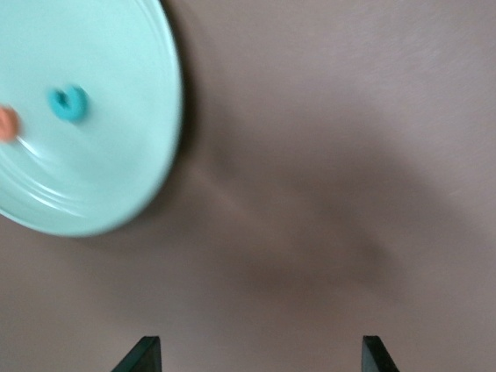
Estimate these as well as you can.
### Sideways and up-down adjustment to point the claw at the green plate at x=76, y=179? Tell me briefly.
0.138 m left and 0.080 m up.

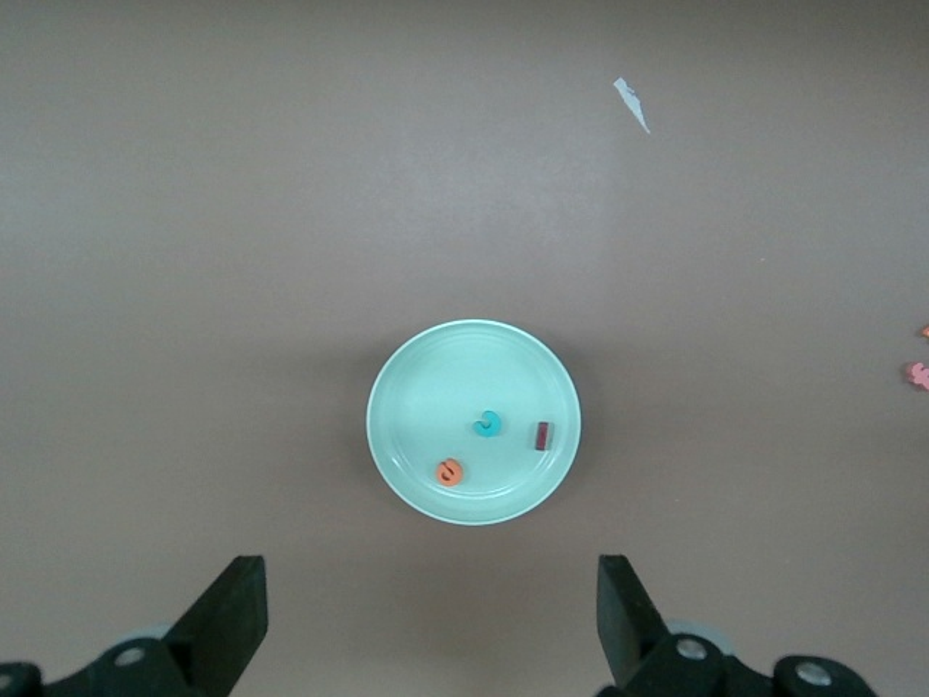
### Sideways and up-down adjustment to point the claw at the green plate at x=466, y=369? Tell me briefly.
0.008 m right and 0.016 m up.

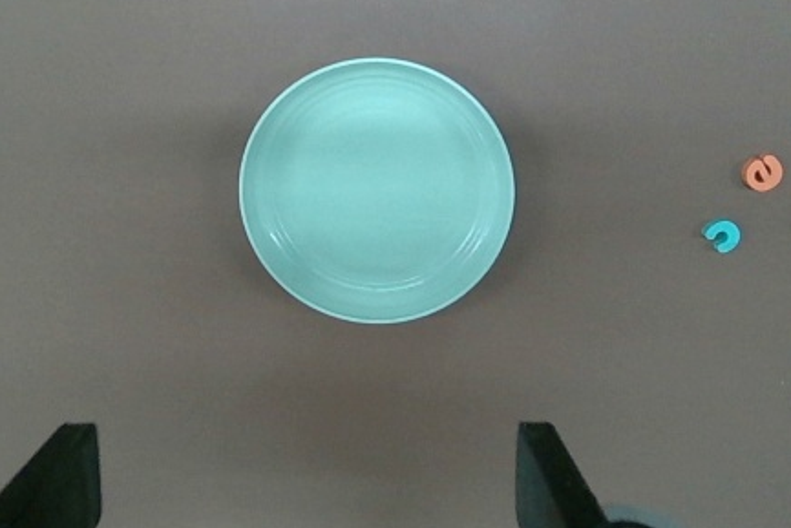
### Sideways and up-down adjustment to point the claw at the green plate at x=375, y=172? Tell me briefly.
0.025 m right and 0.029 m up.

